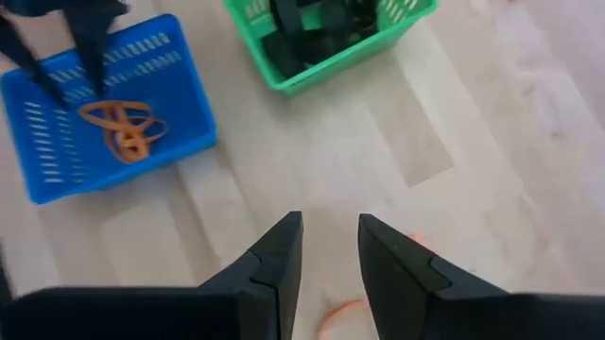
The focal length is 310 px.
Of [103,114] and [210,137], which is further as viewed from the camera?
[103,114]

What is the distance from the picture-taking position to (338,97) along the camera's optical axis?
0.969 feet

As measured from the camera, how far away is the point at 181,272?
0.279m

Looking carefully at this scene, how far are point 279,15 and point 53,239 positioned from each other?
0.977 feet

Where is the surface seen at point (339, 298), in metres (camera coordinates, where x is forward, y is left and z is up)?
(0.272, -0.033, -0.113)

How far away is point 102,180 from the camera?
23.4 centimetres

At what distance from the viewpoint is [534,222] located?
0.276 metres

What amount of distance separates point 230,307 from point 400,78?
0.300 meters

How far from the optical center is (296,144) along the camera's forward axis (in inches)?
11.44

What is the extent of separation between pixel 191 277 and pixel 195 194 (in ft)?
0.249

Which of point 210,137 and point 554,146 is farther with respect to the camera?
point 554,146

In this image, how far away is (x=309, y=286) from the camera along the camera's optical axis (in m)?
0.274

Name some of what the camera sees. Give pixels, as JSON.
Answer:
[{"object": "orange band", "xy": [338, 319]}]

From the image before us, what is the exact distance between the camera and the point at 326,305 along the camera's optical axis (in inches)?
10.69

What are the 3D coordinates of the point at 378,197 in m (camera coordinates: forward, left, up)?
(0.282, -0.069, -0.024)

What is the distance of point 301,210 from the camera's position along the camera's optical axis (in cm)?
28.3

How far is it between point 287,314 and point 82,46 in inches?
9.91
